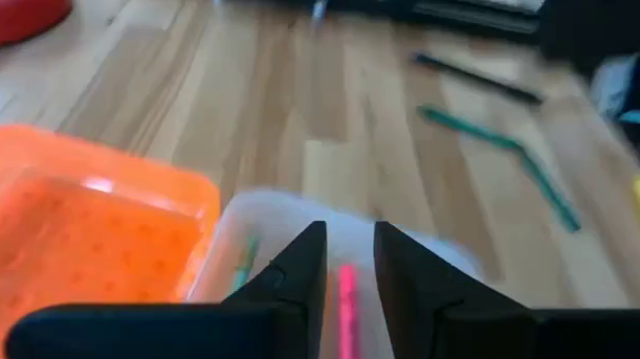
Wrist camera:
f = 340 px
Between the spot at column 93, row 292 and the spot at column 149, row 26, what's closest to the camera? The spot at column 93, row 292.
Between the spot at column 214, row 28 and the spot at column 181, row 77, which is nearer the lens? The spot at column 181, row 77.
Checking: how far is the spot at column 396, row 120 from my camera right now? 11.1 inches.
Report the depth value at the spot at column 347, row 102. 11.2 inches.
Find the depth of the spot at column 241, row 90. 10.6 inches.
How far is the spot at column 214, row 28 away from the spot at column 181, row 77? 3.1 inches.
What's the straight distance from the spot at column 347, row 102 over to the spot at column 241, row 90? 3.4 inches.
